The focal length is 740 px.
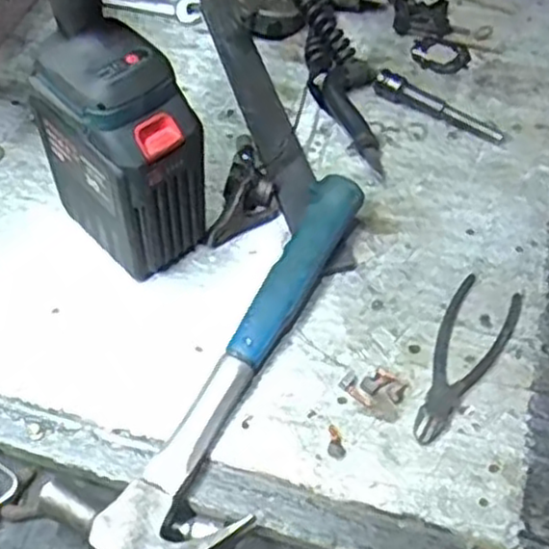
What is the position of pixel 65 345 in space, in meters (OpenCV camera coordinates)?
(-0.156, 0.053, 0.550)

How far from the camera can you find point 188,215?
567 millimetres

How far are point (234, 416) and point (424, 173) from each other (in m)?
0.295

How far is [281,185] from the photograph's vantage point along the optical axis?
648 mm

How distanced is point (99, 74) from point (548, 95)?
0.478 meters

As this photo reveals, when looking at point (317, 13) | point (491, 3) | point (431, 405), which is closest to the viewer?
point (431, 405)

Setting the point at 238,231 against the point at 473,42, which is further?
the point at 473,42

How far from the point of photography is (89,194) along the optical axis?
0.551 metres

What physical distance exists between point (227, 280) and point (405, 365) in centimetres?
15.2

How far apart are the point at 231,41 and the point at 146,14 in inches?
4.12

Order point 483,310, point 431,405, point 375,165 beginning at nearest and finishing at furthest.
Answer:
1. point 431,405
2. point 483,310
3. point 375,165

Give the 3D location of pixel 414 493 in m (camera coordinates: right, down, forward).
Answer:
(0.093, 0.146, 0.494)

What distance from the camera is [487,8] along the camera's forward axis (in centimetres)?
83.0

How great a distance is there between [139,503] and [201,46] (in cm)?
48.7

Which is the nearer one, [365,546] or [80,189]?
[365,546]

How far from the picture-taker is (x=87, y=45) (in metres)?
0.474

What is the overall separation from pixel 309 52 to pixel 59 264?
33.3 cm

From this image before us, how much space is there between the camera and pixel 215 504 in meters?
0.490

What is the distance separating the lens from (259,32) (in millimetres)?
770

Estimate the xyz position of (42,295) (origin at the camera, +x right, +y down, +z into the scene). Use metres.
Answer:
(-0.181, 0.016, 0.576)

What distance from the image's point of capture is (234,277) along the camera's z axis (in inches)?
23.21

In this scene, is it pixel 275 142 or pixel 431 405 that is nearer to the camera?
pixel 431 405

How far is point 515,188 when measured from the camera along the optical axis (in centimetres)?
67.1
